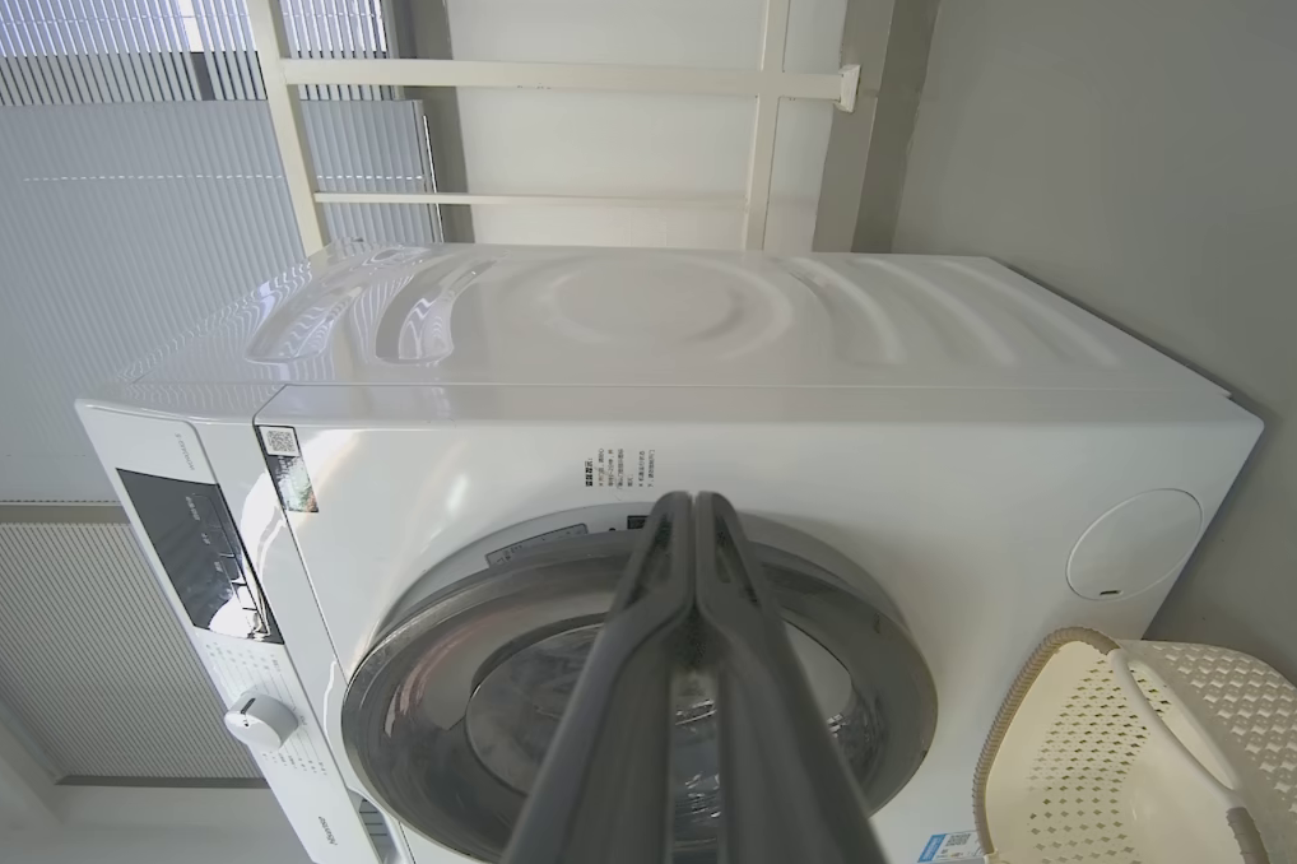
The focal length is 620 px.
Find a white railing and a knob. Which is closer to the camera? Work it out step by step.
White railing: at (768, 82), depth ≈ 100.7 cm
Knob: at (259, 719), depth ≈ 46.2 cm
Depths: 46.2 < 100.7
Closer: knob
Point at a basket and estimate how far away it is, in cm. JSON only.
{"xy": [1137, 774], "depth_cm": 50.5}
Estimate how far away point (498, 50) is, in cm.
99.7
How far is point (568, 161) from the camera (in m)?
1.105
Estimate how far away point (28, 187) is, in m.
1.044
